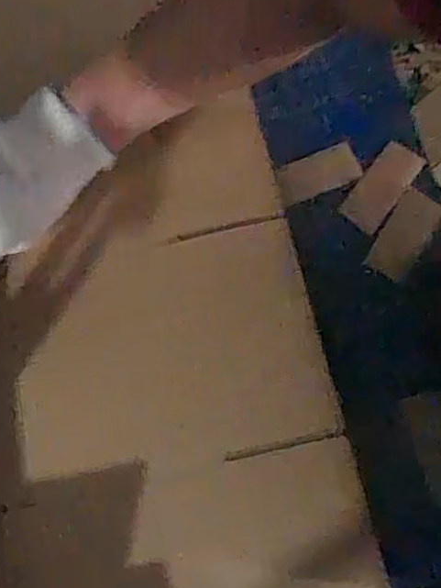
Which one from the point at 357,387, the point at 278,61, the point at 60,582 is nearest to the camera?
the point at 60,582

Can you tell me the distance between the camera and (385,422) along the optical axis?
46.4 centimetres

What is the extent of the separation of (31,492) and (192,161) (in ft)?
0.871

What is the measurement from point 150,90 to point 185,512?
0.269 m

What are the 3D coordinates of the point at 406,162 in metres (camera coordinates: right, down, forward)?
(0.151, -0.105, 0.530)

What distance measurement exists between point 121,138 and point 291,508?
259mm

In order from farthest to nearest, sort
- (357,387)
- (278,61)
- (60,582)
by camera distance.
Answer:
(357,387), (278,61), (60,582)

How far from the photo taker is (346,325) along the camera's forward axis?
0.488m

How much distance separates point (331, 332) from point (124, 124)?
0.212m

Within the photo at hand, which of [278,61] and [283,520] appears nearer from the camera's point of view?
[283,520]

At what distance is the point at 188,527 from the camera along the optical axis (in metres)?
0.379

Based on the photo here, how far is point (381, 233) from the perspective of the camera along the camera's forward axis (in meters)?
0.508

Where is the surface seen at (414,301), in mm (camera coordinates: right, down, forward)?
(149, 6, 488)

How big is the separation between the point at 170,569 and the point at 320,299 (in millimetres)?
230

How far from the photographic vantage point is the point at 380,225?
20.09 inches

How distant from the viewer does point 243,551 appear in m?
0.374

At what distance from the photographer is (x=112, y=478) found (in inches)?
15.23

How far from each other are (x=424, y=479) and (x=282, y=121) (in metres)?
0.291

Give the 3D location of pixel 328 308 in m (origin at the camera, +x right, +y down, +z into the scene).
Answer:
(0.084, 0.012, 0.492)

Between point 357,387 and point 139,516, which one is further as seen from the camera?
point 357,387

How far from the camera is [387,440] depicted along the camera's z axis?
1.513 ft

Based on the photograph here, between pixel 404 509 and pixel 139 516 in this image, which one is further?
pixel 404 509

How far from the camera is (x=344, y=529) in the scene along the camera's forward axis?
37.7cm
